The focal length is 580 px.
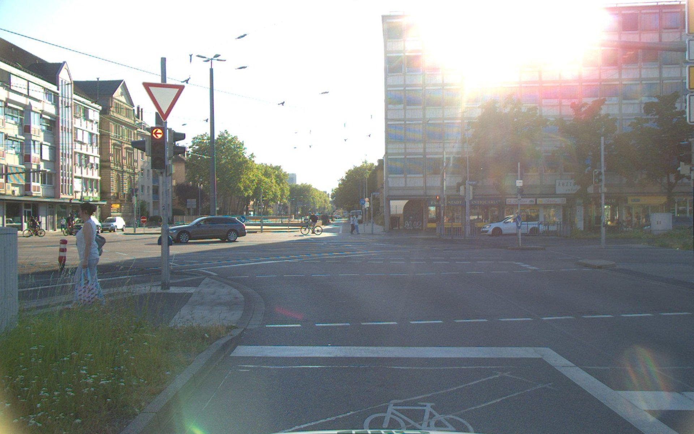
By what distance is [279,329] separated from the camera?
7.88 meters

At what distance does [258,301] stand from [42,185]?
6581cm

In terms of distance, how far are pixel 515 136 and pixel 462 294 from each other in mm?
37941

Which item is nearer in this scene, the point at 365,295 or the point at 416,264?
the point at 365,295

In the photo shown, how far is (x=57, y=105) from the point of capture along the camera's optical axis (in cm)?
6944

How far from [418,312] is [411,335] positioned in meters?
1.78

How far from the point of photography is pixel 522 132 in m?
47.3

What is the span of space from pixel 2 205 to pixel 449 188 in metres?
44.6

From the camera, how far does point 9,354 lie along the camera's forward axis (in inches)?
186

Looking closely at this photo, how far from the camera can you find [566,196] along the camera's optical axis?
5440 centimetres

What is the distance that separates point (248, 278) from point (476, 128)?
38.8m

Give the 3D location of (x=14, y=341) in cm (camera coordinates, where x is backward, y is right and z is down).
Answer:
(-474, -274, 99)

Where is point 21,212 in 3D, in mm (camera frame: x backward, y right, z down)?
(-62503, -35428, -78)

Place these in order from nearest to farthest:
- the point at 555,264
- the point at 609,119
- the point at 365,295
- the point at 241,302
1. the point at 241,302
2. the point at 365,295
3. the point at 555,264
4. the point at 609,119

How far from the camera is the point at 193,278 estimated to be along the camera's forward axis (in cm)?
1408

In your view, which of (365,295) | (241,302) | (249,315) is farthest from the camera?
(365,295)

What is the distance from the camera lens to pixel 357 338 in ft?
24.5

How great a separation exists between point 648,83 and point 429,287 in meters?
50.1

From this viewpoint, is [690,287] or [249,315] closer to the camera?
[249,315]

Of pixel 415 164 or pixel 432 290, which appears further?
pixel 415 164

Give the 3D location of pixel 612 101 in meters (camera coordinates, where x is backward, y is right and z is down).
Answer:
(-55.81, 24.83, -10.23)

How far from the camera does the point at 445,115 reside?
2172 inches

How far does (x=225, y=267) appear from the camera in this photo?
17.0 m
